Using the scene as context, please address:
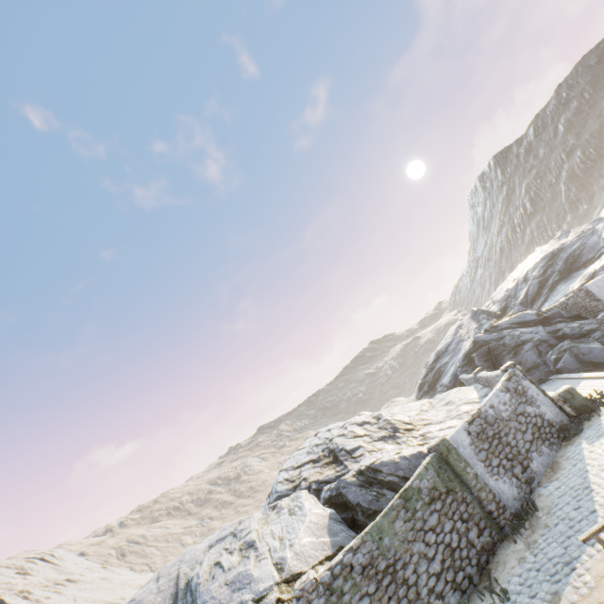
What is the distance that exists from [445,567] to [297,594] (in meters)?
4.52

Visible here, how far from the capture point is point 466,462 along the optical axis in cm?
1083

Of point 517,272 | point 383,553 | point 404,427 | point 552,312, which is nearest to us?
point 383,553

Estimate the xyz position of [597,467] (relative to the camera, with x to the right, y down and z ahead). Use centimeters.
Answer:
(935, 524, 955)

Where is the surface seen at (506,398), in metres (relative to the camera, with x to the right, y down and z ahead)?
(8.73, 4.13, 12.91)

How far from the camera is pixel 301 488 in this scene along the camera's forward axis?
16.5m

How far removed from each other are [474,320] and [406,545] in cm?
2589

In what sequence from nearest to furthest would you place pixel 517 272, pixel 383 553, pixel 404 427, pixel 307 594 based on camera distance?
1. pixel 307 594
2. pixel 383 553
3. pixel 404 427
4. pixel 517 272

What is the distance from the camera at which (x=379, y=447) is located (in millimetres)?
17703

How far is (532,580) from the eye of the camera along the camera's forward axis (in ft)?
25.3

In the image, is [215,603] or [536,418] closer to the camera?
[215,603]

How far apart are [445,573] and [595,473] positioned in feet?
18.3

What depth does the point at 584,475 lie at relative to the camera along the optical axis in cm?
967

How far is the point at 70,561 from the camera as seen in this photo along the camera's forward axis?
53.1 m

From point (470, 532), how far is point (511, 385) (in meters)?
6.48

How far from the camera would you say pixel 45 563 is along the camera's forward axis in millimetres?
50500

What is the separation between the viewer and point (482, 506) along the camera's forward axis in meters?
10.2

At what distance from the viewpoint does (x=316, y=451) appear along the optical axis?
20.8 m

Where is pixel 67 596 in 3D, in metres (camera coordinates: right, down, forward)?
(-22.29, 28.03, 28.70)

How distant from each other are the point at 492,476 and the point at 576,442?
383 centimetres

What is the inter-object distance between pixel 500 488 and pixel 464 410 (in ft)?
25.6

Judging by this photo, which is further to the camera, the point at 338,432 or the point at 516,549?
the point at 338,432
